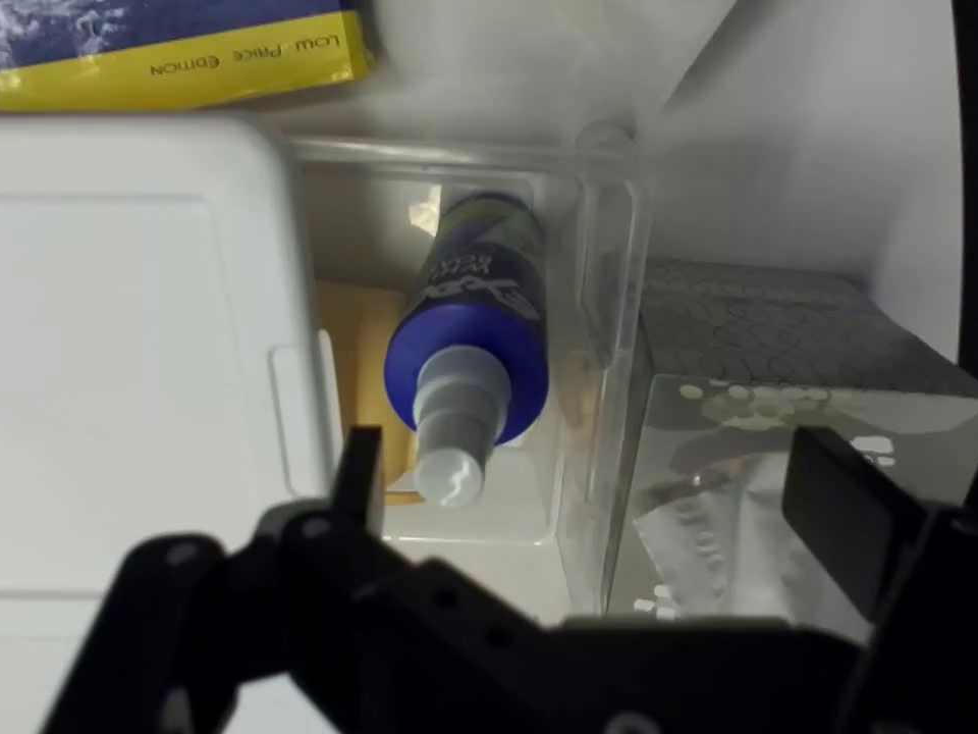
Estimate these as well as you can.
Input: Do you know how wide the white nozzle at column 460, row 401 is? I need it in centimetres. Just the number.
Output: 2.3
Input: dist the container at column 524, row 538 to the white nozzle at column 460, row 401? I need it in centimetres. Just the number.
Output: 24.4
